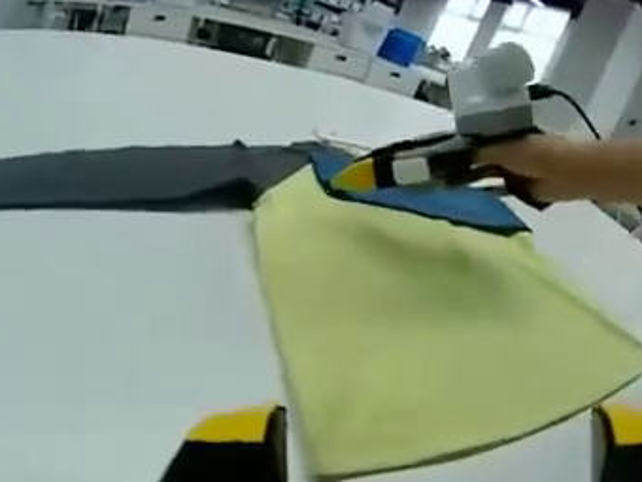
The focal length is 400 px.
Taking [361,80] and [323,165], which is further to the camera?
[361,80]

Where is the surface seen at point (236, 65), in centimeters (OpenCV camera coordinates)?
(-22.4, -41.3, 88.9)

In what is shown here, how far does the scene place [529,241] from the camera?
45.1cm

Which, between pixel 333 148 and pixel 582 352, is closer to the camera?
pixel 582 352

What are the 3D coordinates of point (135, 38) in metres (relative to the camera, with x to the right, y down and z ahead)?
(-0.543, -0.522, 0.901)

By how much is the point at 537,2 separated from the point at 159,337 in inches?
260.92

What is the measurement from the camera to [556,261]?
44.1 centimetres

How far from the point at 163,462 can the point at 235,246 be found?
0.583 ft

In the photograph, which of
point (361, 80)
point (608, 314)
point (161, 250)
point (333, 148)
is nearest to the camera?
point (161, 250)

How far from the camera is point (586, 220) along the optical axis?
67.7 centimetres

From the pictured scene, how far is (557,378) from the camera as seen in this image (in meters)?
0.25

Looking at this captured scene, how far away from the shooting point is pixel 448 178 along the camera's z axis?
0.34m

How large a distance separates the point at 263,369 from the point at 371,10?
8.867 ft

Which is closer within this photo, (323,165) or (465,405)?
(465,405)

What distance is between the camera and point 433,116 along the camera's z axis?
1.07 m

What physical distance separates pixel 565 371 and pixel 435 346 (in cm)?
11.8

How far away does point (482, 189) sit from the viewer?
576 millimetres

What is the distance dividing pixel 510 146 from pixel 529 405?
0.688 feet

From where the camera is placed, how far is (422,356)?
250mm

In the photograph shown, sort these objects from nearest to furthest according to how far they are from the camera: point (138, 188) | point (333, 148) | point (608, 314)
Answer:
point (138, 188), point (608, 314), point (333, 148)

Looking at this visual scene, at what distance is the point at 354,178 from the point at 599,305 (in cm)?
31.4

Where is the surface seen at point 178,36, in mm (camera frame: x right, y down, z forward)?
(-908, -1144, 2017)

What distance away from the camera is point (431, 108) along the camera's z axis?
118.7 cm
